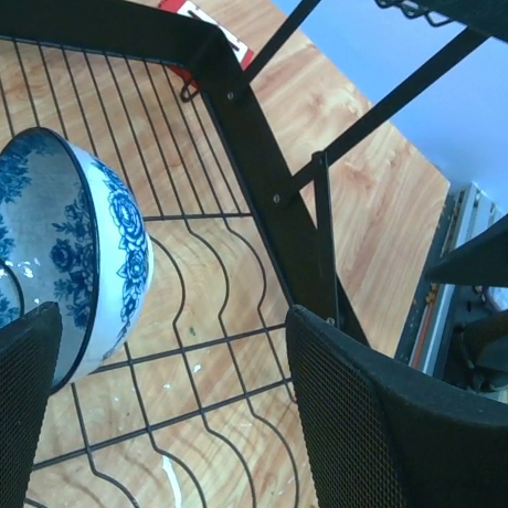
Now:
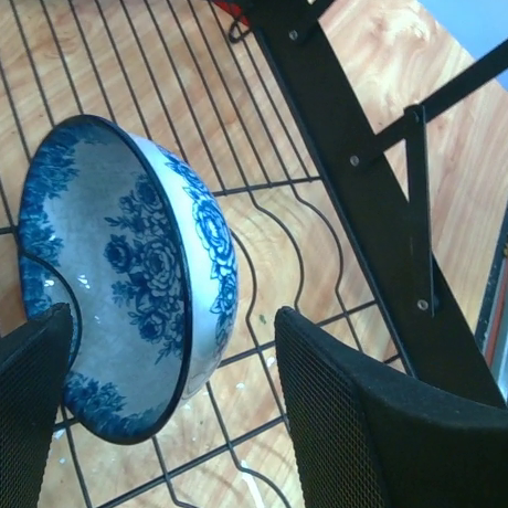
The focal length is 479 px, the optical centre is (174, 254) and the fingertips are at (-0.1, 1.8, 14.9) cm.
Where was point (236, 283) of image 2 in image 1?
[144, 280]
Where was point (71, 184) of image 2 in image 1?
[24, 191]
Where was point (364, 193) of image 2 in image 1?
[285, 226]
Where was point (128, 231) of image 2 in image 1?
[71, 235]
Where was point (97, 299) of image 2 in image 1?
[40, 293]
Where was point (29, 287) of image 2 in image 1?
out of view
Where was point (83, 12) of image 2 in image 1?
[53, 67]
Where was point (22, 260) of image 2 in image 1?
out of view
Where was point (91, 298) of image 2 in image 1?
[35, 292]
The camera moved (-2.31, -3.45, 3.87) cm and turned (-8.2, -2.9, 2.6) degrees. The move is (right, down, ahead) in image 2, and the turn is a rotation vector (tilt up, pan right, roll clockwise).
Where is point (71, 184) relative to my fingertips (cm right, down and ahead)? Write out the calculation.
Same point in image 1: (24, 191)
Lens distortion: small
Without the rotation = (24, 191) rotated by (8.2, 2.9, -2.6) degrees = (42, 127)
Parallax in y = 127 - 184 = -57 px
Pixels from centre = 127 - 254 = -127 px
Depth = (focal length * move down - pixels from centre * move ahead) / parallax = (479 * (-3.45) - (-127) * 3.87) / (-57) = (-1652.55 - (-491.49)) / (-57) = -1161.06 / (-57) = 20.4 cm
Right of the camera = (x - centre x) * depth / focal length = (71 - 174) * 20.4 / 479 = -4.4 cm
Down from the camera = (y - centre y) * depth / focal length = (184 - 254) * 20.4 / 479 = -3.0 cm
Offset = (right, down, depth) - fingertips = (-4.4, -3.0, 20.4) - (-0.1, 1.8, 14.9) = (-4.3, -4.8, 5.5) cm
Between the fingers? no
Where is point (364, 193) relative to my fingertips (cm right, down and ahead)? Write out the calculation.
Same point in image 1: (285, 226)
Lens distortion: small
Without the rotation = (285, 226) rotated by (8.2, 2.9, -2.6) degrees = (310, 150)
Parallax in x = 310 - 364 = -54 px
Pixels from centre = 310 - 174 = 136 px
Depth = (focal length * move right - pixels from centre * move ahead) / parallax = (479 * (-2.31) - 136 * 3.87) / (-54) = (-1106.49 - 526.32) / (-54) = -1632.81 / (-54) = 30.2 cm
Right of the camera = (x - centre x) * depth / focal length = (364 - 174) * 30.2 / 479 = 12.0 cm
Down from the camera = (y - centre y) * depth / focal length = (193 - 254) * 30.2 / 479 = -3.8 cm
Offset = (right, down, depth) - fingertips = (12.0, -3.8, 30.2) - (-0.1, 1.8, 14.9) = (12.1, -5.6, 15.3) cm
Between the fingers? no
